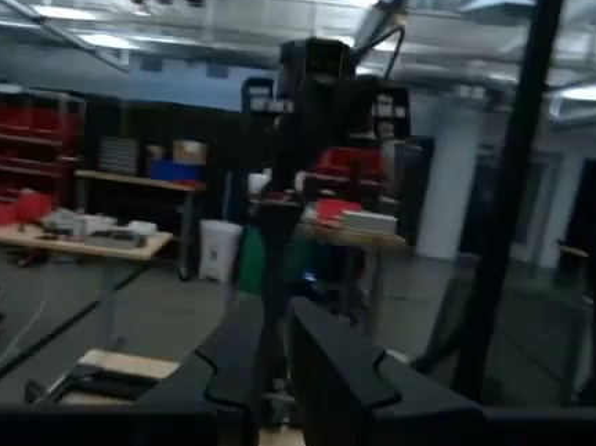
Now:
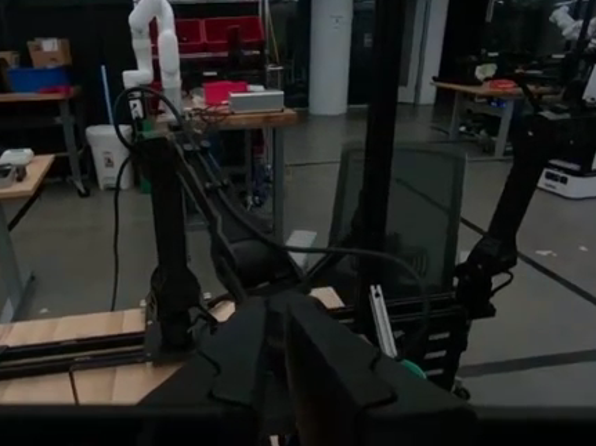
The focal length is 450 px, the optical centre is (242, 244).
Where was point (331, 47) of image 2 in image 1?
[448, 193]
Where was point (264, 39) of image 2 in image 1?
[384, 173]
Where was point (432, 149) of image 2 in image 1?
[548, 299]
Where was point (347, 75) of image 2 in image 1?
[462, 221]
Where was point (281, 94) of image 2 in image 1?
[394, 220]
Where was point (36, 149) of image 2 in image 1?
[159, 226]
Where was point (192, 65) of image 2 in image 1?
[312, 183]
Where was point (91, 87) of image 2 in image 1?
[215, 187]
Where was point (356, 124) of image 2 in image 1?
[464, 272]
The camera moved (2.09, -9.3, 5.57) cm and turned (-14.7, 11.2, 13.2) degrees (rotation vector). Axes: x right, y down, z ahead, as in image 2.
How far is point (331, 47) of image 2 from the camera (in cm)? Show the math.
In image 1: (448, 193)
Lens distortion: small
Without the rotation = (448, 193) rotated by (14.7, -11.2, -13.2) degrees = (330, 41)
Parallax in y = 41 - 47 = -6 px, too small to triangulate
Depth by eye ≈ 538.7 cm
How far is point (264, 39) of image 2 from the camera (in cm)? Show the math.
In image 1: (384, 173)
Lens distortion: small
Without the rotation = (384, 173) rotated by (14.7, -11.2, -13.2) degrees = (266, 30)
Parallax in y = 30 - 39 = -9 px, too small to triangulate
Depth by eye ≈ 449.6 cm
